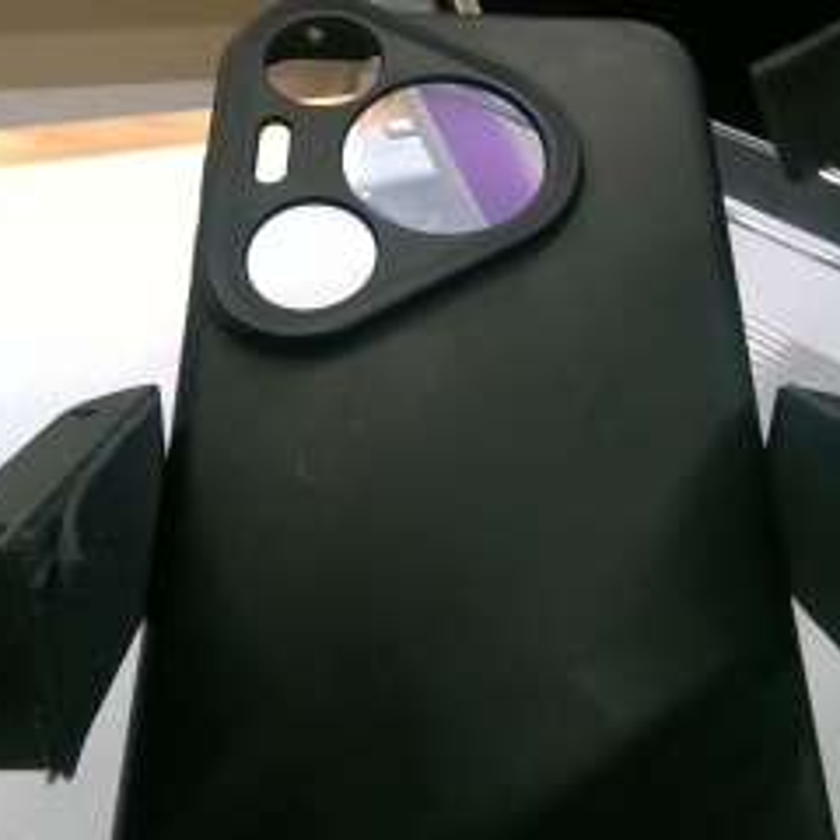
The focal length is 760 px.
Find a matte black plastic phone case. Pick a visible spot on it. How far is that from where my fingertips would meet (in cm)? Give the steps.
Where the fingertips would meet: pixel (453, 433), depth ~ 11.2 cm
Matte black plastic phone case: pixel (470, 645), depth ~ 7.9 cm
Ahead = object depth - fingertip depth = 7.9 - 11.2 = -3.3 cm
Right of the fingertips ~ -0.1 cm
Down from the fingertips ~ 2.1 cm
Total distance = sqrt(ahead**2 + right**2 + down**2) = sqrt((-3.3)**2 + (-0.1)**2 + 2.1**2) = 3.9 cm
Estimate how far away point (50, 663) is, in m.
0.07
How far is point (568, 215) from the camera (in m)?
0.10
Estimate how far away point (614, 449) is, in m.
0.09
